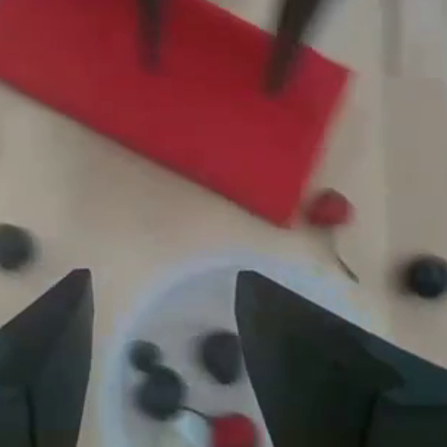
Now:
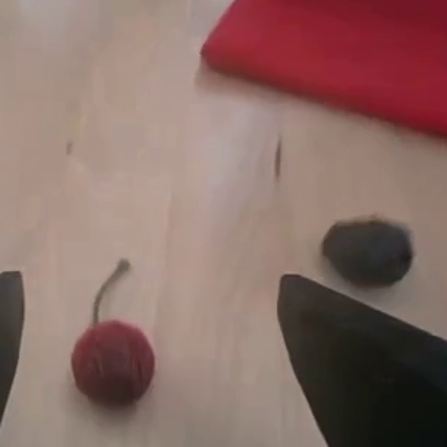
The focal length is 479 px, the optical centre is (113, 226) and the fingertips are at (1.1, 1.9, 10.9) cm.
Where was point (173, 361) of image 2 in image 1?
out of view
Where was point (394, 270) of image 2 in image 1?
[18, 263]
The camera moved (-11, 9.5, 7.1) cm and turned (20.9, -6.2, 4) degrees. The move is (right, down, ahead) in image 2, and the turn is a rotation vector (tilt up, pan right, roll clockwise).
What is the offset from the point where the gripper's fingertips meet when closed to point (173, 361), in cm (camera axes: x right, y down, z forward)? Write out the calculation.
Match in image 1: out of view, so can't triangulate
Estimated depth ≈ 14.8 cm
Right of the camera = (x − centre x) × depth / focal length = (173 − 113) × 14.8 / 479 = 1.9 cm
Down from the camera = (y − centre y) × depth / focal length = (361 − 226) × 14.8 / 479 = 4.2 cm
From the fingertips = (right, down, depth) − fingertips = (1.9, 4.2, 14.8) − (1.1, 1.9, 10.9) = (0.8, 2.3, 3.9) cm
Is that point where the fingertips would close? no
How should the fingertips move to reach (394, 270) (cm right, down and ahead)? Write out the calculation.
Match in image 1: (18, 263)
Lens distortion: small
Corrected for the turn = (18, 263) rotated by (-20.9, 6.2, -4) degrees = (74, 456)
Parallax in x = 74 − 394 = -320 px
Pixels from centre = 74 − 113 = -39 px
Depth = (focal length × move right − pixels from centre × move ahead) / parallax = (479 × (-11) − (-39) × 7.1) / (-320) = (-5269 − (-276.9)) / (-320) = -4992.1 / (-320) = 15.6 cm
Right of the camera ≈ 9.3 cm
Down from the camera ≈ 1.4 cm
From the fingertips = (right, down, depth) − fingertips = (9.3, 1.4, 15.6) − (1.1, 1.9, 10.9) = (8.2, -0.5, 4.7) cm
Is that point where the fingertips would close? no
